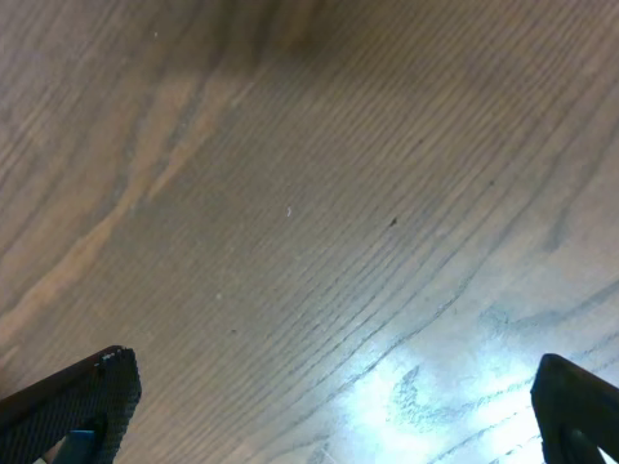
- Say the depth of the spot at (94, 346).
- Approximately 0.28 metres.
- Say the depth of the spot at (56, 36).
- Approximately 0.25 metres.
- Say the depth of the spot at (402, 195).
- Approximately 0.23 metres.
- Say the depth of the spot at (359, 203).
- Approximately 0.23 metres.
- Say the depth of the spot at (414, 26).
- Approximately 0.22 metres.
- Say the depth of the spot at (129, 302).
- Approximately 0.27 metres.
